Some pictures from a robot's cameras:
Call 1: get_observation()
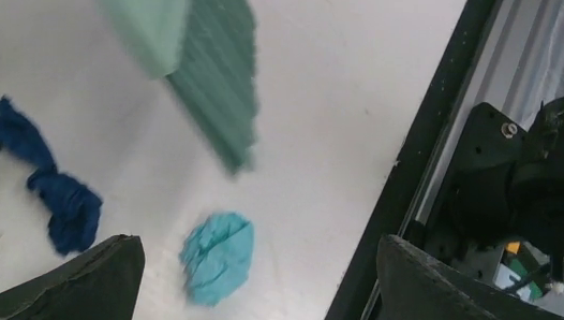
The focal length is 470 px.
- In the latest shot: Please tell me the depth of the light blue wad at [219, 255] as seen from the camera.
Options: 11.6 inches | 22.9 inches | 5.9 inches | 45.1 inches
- 11.6 inches
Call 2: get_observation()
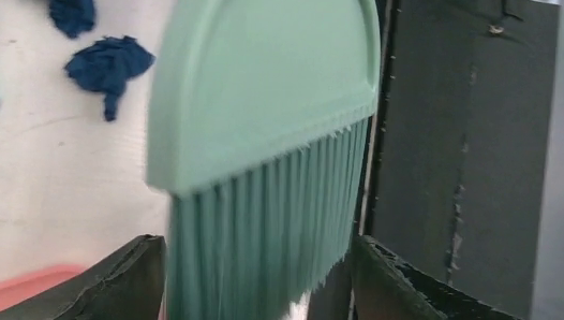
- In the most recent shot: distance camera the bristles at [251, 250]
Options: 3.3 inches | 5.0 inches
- 5.0 inches
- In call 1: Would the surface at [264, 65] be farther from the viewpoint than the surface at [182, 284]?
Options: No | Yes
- Yes
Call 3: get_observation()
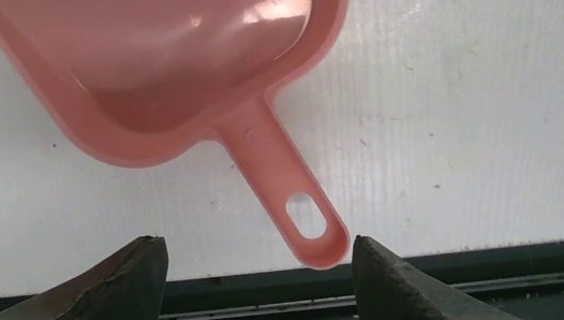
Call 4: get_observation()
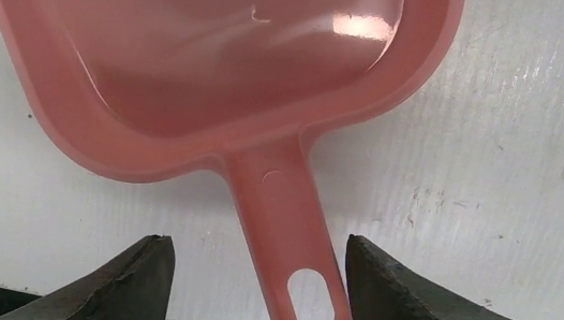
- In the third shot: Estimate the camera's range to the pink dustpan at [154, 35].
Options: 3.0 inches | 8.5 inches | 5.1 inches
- 8.5 inches
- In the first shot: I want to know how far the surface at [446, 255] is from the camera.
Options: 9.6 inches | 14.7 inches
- 14.7 inches
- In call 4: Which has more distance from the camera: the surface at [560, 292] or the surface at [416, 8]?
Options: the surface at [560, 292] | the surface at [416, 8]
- the surface at [560, 292]
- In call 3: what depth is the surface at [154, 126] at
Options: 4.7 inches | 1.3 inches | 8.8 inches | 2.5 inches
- 8.8 inches
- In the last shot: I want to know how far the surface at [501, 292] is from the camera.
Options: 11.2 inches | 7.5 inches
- 7.5 inches
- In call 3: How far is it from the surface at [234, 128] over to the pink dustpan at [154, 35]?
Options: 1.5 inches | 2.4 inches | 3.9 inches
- 2.4 inches
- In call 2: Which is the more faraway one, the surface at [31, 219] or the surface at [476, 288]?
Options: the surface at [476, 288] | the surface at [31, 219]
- the surface at [476, 288]
